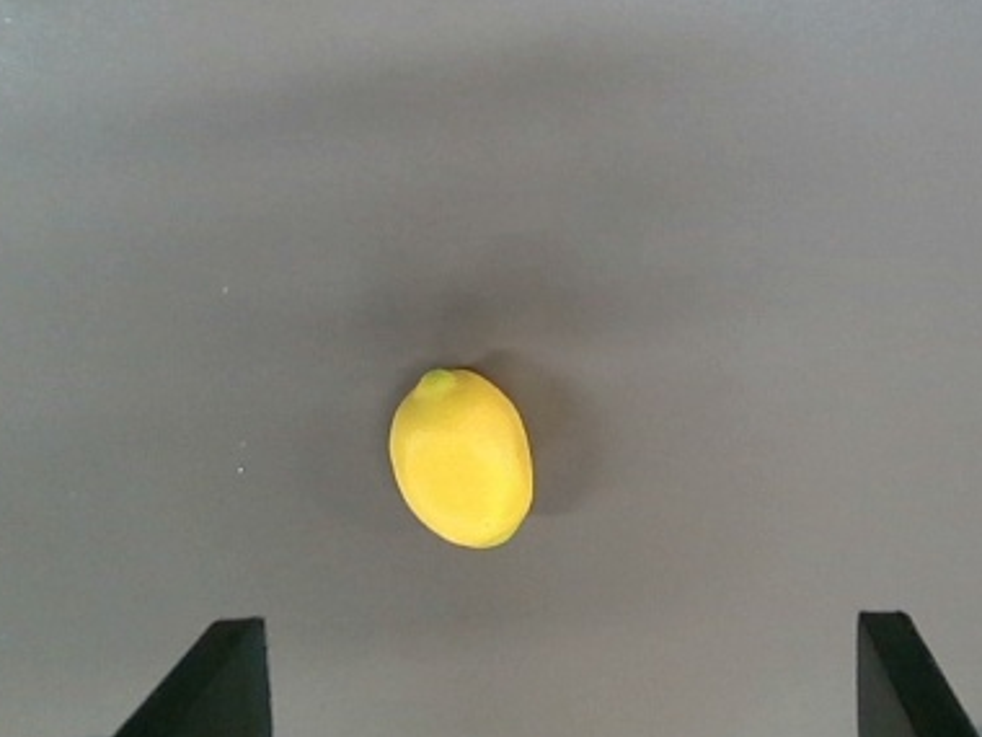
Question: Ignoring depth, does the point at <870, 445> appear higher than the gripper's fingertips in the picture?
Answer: yes

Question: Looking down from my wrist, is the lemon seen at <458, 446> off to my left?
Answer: yes

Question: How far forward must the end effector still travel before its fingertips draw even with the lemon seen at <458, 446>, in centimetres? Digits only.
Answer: 28.3

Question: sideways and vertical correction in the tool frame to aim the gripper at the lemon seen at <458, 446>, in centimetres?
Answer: left: 6.3 / down: 5.3

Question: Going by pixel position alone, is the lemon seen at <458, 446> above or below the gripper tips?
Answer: above

